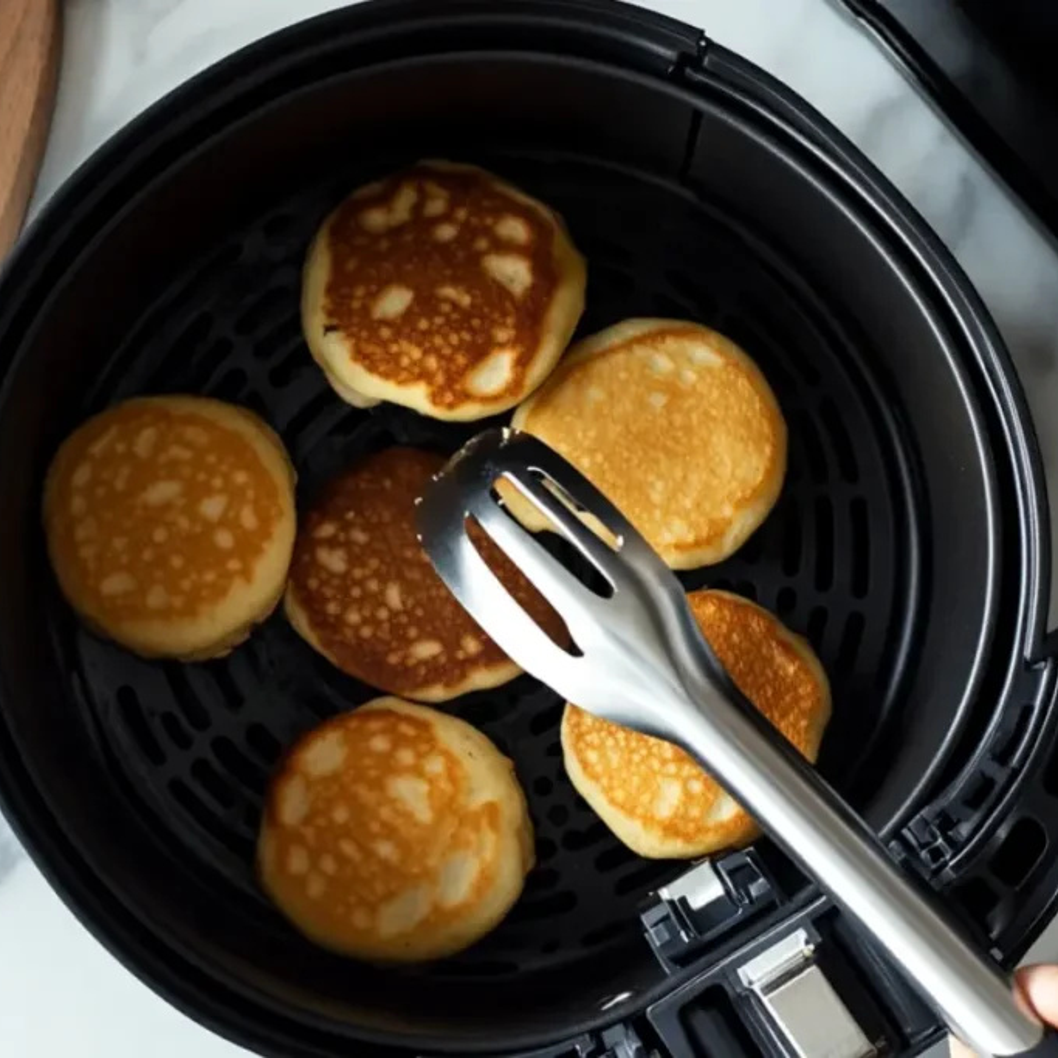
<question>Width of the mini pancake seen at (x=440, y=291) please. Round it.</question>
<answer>Approximately 7 centimetres.</answer>
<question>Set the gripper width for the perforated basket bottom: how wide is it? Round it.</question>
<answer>Approximately 20 centimetres.</answer>
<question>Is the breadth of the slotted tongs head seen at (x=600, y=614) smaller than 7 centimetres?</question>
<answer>Yes.</answer>
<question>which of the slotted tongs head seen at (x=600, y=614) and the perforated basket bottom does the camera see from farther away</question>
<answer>The perforated basket bottom.</answer>
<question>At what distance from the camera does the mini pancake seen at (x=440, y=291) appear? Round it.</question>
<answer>Approximately 53 centimetres.</answer>
